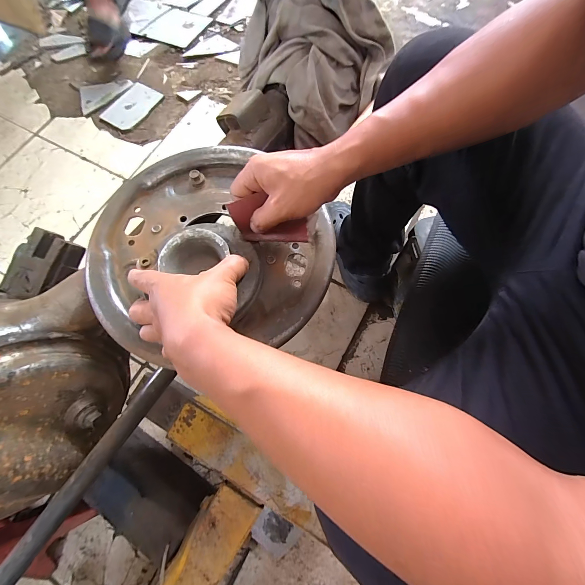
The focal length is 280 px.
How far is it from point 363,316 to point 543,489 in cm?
56.0

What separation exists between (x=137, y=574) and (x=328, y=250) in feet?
2.21

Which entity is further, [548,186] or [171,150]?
[171,150]

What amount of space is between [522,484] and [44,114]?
4.375 ft

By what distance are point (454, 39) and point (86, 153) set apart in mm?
982

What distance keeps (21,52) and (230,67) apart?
28.76 inches

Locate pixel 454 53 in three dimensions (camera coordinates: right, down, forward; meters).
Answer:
(0.136, -0.200, 0.233)

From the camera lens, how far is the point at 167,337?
194 millimetres

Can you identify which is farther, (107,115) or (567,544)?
(107,115)

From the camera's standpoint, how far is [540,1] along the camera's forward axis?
206 millimetres

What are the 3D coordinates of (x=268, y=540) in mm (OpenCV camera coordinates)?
(-45, 467, 526)

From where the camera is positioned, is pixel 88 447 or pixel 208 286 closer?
pixel 208 286

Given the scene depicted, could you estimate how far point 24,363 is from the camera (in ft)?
0.94

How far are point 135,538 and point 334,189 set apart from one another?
55.5cm

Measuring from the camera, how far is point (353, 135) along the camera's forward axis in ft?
0.82

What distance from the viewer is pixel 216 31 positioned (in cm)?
102.9

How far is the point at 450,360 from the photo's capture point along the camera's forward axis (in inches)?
10.42

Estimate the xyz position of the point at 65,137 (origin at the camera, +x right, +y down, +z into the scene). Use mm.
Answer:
(-702, -479, 866)

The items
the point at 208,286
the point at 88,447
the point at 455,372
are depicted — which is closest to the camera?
the point at 208,286

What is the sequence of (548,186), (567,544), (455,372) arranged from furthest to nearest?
(548,186), (455,372), (567,544)

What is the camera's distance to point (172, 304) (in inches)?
8.35

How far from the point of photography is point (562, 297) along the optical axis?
266 millimetres

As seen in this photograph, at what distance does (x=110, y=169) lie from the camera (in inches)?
32.87
